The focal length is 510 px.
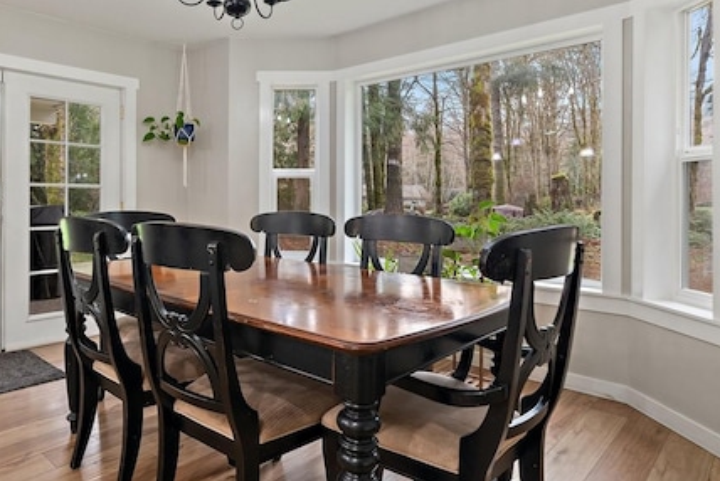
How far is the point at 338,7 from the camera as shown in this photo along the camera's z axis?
11.4 ft

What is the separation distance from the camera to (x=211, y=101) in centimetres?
417

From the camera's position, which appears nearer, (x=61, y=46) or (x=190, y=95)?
(x=61, y=46)

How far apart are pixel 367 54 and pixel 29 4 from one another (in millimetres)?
2455

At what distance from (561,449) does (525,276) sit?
1489 mm

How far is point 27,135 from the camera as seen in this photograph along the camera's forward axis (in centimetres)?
334

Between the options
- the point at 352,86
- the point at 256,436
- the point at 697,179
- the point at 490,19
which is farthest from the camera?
the point at 352,86

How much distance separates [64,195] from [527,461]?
3536 millimetres

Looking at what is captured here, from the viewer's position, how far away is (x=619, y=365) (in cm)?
301

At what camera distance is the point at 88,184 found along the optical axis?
3770 mm

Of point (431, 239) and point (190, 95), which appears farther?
point (190, 95)

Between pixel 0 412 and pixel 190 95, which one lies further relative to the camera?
pixel 190 95

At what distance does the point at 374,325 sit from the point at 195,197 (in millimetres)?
3398

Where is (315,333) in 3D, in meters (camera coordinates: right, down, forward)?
(-0.12, 0.23, 1.26)

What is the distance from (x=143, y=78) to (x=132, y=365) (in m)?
3.08

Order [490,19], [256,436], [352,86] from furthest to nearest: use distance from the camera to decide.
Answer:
[352,86] > [490,19] > [256,436]

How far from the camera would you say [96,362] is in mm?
1954

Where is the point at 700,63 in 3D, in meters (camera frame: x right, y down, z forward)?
(1.63, -0.87, 2.67)

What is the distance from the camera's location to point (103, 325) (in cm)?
169

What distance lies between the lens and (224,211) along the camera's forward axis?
414 cm

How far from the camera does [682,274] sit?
9.34 feet

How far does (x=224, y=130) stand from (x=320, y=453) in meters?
2.74

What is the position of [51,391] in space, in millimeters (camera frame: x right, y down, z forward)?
(-1760, 859, 2733)
